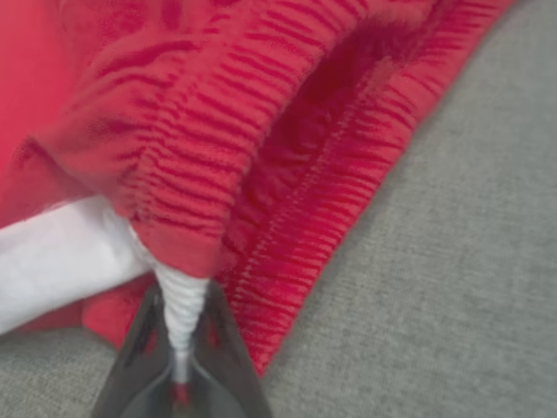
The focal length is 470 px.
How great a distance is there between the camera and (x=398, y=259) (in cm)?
11.1

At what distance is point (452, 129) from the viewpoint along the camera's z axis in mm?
133

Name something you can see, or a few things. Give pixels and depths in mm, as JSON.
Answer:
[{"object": "waistband", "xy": [233, 120], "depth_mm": 88}]

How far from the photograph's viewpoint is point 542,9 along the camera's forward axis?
6.50 inches

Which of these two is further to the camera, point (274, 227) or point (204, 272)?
point (274, 227)

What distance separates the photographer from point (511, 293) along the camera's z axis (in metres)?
0.10

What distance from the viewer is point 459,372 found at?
96 millimetres

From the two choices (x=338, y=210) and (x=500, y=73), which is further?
(x=500, y=73)

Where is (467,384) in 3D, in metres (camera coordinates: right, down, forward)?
(0.035, 0.033, 0.094)

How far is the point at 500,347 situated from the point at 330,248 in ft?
0.12

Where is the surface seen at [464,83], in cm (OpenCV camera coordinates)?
(4.9, -3.4, 14.4)

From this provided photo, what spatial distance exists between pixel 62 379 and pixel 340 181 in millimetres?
82

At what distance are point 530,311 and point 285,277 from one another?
48 mm

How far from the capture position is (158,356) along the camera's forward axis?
0.07m

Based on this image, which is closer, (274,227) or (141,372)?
(141,372)

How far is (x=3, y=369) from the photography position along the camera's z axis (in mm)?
102

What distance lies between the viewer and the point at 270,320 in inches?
3.94
